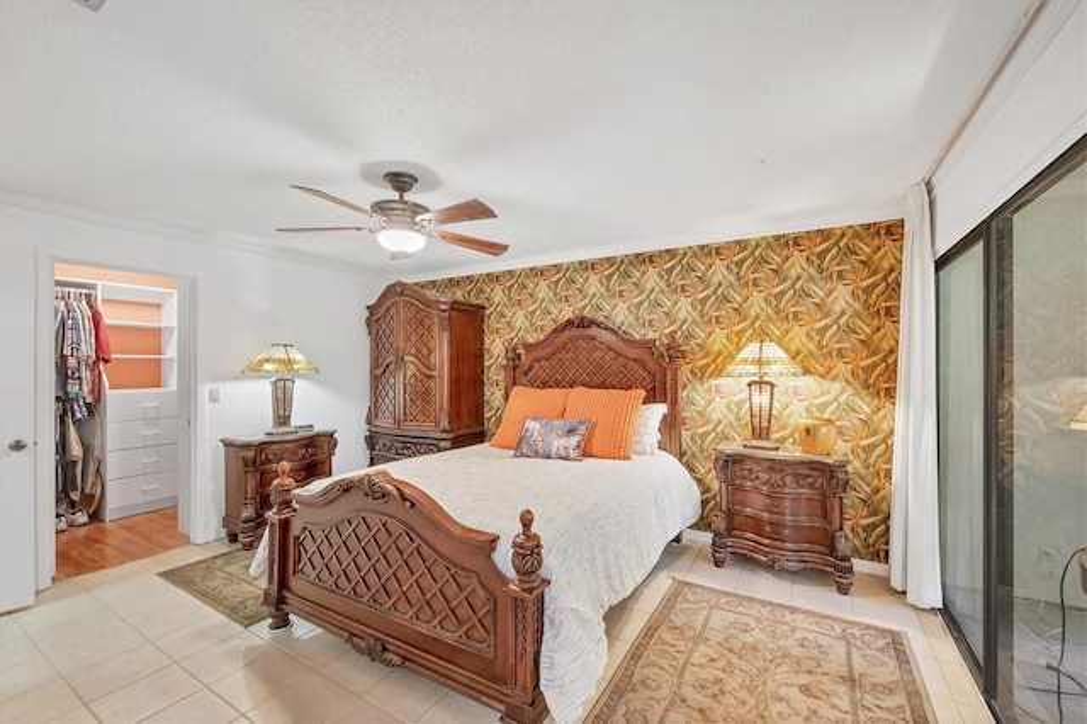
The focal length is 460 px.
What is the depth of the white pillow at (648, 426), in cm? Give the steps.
Opposite edges: (655, 402), (643, 455)
Physical size: about 41.0 cm
Size in the image = sqrt((655 - 643)^2 + (455 - 402)^2) = 54 px
Depth = focal length * physical size / size in the image = 460 * 41.0 / 54 = 349.3 cm
